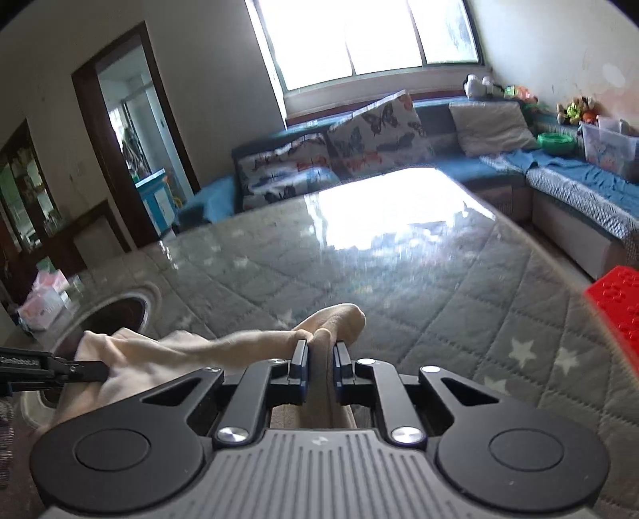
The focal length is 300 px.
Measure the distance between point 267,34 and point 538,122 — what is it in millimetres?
2412

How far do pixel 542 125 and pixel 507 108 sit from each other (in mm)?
317

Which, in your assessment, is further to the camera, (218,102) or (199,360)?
(218,102)

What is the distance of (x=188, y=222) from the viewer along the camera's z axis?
1367 millimetres

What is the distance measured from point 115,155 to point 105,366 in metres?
2.73

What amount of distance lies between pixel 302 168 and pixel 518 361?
5.844 feet

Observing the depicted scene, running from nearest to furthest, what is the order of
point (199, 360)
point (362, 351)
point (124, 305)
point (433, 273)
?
point (199, 360) → point (362, 351) → point (433, 273) → point (124, 305)

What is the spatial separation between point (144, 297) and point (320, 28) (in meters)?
2.83

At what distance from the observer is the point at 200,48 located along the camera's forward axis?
1.53 meters

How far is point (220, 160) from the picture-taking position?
200.5cm

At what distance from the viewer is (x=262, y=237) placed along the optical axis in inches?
17.83

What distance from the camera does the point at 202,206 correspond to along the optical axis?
1385mm

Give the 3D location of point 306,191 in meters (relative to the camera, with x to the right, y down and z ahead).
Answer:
(-0.065, -0.496, 1.630)

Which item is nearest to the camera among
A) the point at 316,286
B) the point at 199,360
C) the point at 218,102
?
the point at 199,360

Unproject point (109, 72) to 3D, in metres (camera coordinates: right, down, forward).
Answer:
(-2.655, -2.636, 2.349)

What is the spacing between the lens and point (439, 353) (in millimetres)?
194

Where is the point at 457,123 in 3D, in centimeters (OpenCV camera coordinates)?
(94.6, -105.8, 166.1)

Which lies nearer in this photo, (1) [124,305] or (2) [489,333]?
(2) [489,333]

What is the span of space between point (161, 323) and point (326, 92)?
256.9 cm

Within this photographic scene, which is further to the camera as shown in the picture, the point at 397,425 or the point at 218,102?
the point at 218,102

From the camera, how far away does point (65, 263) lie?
6.851 ft

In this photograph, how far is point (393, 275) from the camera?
283 millimetres

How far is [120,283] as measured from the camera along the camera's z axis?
1.611 feet
